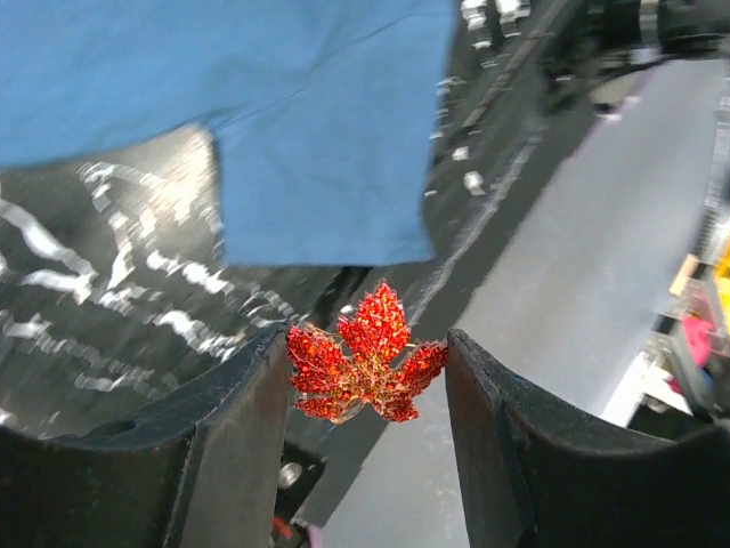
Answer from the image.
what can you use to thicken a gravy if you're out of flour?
cornstarch mixed with cold water
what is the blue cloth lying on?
it's lying on a dark surface with white, vein-like markings.
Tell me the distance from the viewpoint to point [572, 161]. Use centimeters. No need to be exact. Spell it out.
fifty-three centimetres
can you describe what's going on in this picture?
a dark two-fingered gripper is holding a glittery red leaf-shaped ornament over a dark surface with white markings. a piece of blue cloth lies on that surface, and a pale grey floor shows on the right. some blurry colourful clutter sits at the far right edge.
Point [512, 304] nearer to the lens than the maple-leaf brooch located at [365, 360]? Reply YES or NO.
NO
